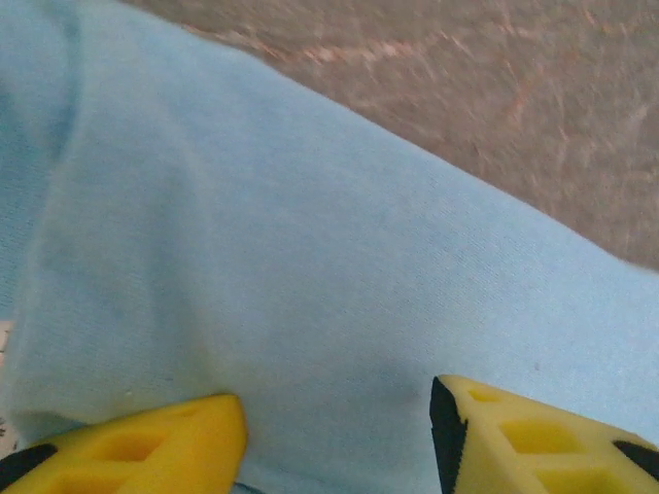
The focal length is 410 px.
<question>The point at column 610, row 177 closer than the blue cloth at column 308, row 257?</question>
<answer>No</answer>
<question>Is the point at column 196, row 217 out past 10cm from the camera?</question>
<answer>No</answer>
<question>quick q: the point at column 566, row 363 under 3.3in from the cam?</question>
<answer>No</answer>
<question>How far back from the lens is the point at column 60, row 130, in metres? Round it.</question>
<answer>0.08m</answer>
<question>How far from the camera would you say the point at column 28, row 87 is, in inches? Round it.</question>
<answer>3in</answer>
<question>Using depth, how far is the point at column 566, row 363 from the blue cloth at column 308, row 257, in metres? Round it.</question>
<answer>0.09m</answer>
